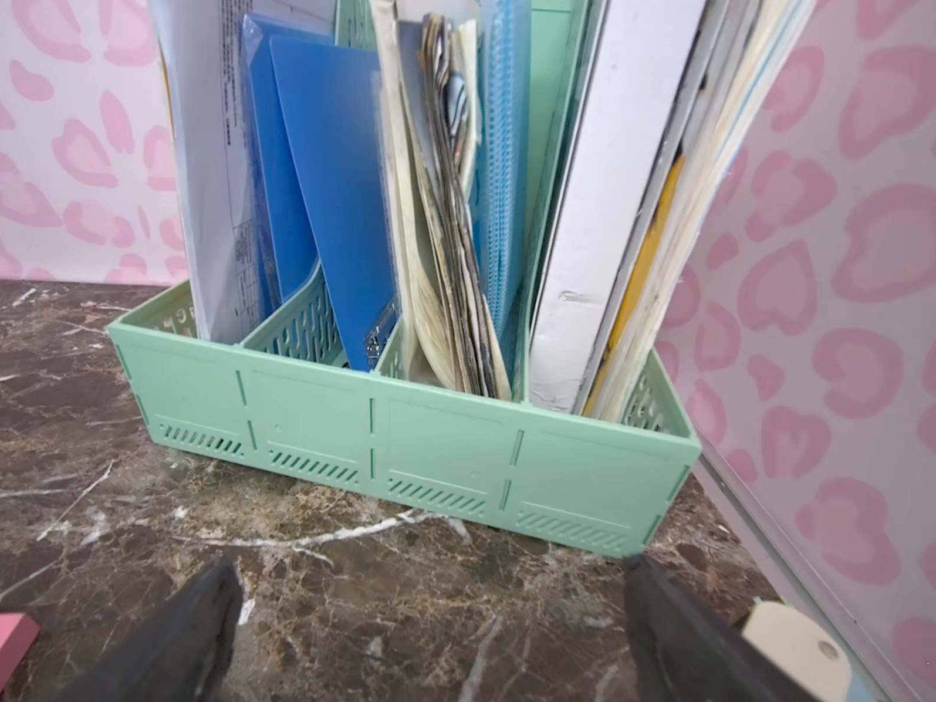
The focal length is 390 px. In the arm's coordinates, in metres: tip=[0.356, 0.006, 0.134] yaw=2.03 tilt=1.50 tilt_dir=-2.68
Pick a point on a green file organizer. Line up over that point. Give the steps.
Green file organizer: pixel (418, 438)
Spot straight below the gripper: below the picture
Gap right in the picture ~ -0.005 m
Gap up in the picture ~ 0.112 m
Picture right, in the arm's axes = (cos(yaw), sin(yaw)) = (cos(2.03), sin(2.03)) = (-0.443, 0.896)
Picture up, in the arm's axes = (-sin(yaw), cos(yaw)) = (-0.896, -0.443)
Move = gap right * picture right + gap up * picture up = -0.005 * (-0.443, 0.896) + 0.112 * (-0.896, -0.443) = (-0.098, -0.054) m
New position = tip + move = (0.356, 0.006) + (-0.098, -0.054) = (0.258, -0.048) m
Distance to move = sqrt((-0.098)**2 + (-0.054)**2) = 0.112 m
Lined up before moving (within 0.02 m)? 0.112 >= 0.02, so no
